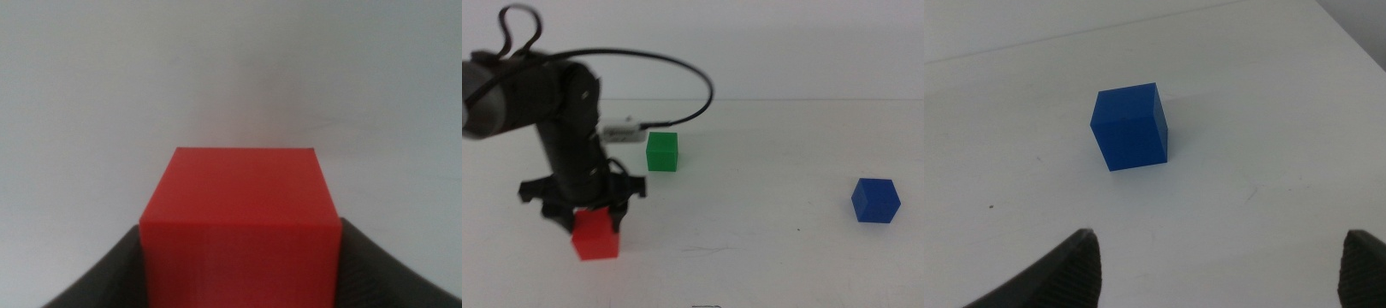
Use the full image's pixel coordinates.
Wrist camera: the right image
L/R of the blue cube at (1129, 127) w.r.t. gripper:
Left
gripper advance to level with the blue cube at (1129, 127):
201 mm
